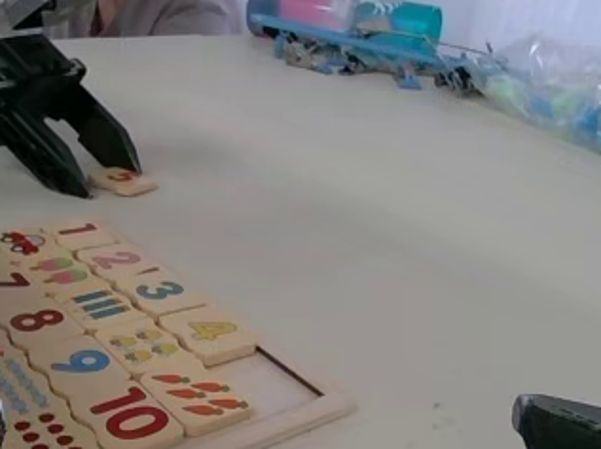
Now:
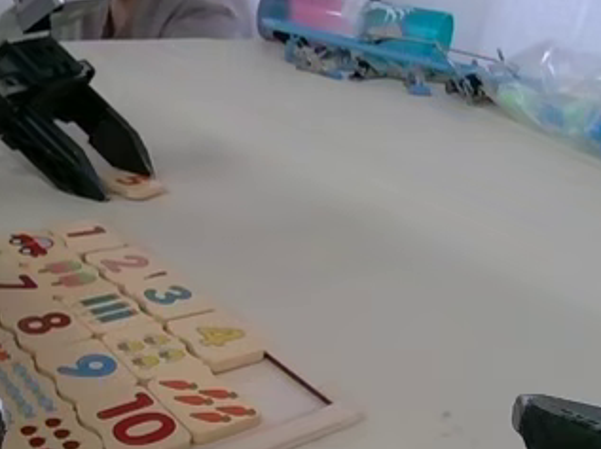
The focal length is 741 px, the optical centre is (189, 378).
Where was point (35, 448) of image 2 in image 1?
[29, 443]
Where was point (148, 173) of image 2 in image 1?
[136, 169]
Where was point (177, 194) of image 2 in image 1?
[167, 190]
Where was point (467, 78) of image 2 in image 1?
[456, 71]
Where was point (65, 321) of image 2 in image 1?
[58, 317]
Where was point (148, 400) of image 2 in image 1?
[141, 395]
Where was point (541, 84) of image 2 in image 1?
[529, 76]
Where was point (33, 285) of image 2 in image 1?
[25, 282]
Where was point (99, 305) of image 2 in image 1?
[91, 302]
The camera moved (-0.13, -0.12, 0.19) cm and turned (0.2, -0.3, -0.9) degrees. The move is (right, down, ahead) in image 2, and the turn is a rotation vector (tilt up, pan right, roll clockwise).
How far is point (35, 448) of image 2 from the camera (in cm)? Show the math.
Same point in image 1: (29, 443)
Lens distortion: small
Without the rotation = (29, 443) rotated by (-0.2, 0.3, 0.9) degrees = (32, 443)
Shift in y = 443 - 448 = -5 px, too small to triangulate
Depth ~ 23.1 cm
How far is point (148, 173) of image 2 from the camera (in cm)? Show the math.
Same point in image 1: (136, 169)
Lens distortion: small
Without the rotation = (136, 169) rotated by (-0.2, 0.3, 0.9) degrees = (143, 171)
Shift in x = 143 - 148 = -5 px, too small to triangulate
Depth ~ 45.9 cm
